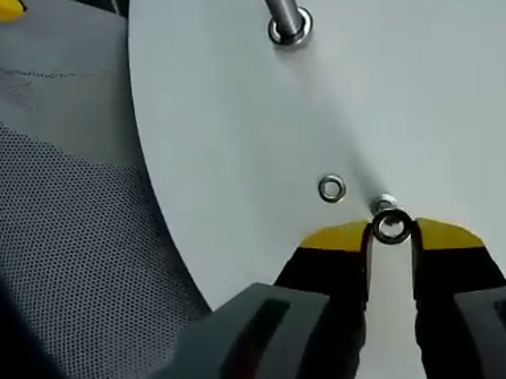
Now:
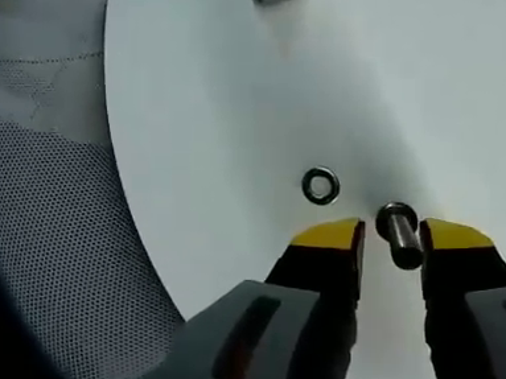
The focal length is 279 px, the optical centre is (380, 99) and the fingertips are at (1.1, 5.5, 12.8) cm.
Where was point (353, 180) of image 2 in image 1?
[356, 184]
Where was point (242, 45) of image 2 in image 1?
[266, 82]
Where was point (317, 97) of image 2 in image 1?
[328, 123]
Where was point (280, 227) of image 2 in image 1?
[295, 224]
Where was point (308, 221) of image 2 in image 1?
[318, 221]
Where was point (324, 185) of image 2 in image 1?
[334, 188]
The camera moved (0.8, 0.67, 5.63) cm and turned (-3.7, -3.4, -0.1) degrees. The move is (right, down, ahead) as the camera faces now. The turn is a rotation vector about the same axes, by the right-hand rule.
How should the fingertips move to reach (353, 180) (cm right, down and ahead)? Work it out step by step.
Match in image 1: (356, 184)
Lens distortion: small
Without the rotation = (356, 184) rotated by (3.7, 3.4, 0.1) degrees = (373, 164)
Shift in x = 373 − 353 = 20 px
Pixels from centre = 373 − 380 = -7 px
Depth = (focal length × move right − pixels from centre × move ahead) ÷ shift = (279 × 0.8 − (-7) × 5.63) ÷ 20 = (223.2 − (-39.41)) ÷ 20 = 262.61 ÷ 20 = 13.1 cm
Right of the camera ≈ -1.3 cm
Down from the camera ≈ 4.0 cm
Offset = (right, down, depth) − fingertips = (-1.3, 4.0, 13.1) − (1.1, 5.5, 12.8) = (-2.4, -1.5, 0.3) cm
If I closed now, would that point be between the fingertips? maybe
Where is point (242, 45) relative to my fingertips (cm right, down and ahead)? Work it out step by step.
Match in image 1: (266, 82)
Lens distortion: too large to triangulate
Depth ≈ 15.5 cm
Right of the camera ≈ -8.5 cm
Down from the camera ≈ -3.3 cm
Offset = (right, down, depth) − fingertips = (-8.5, -3.3, 15.5) − (1.1, 5.5, 12.8) = (-9.6, -8.8, 2.7) cm
If I closed now, would that point be between the fingertips? no
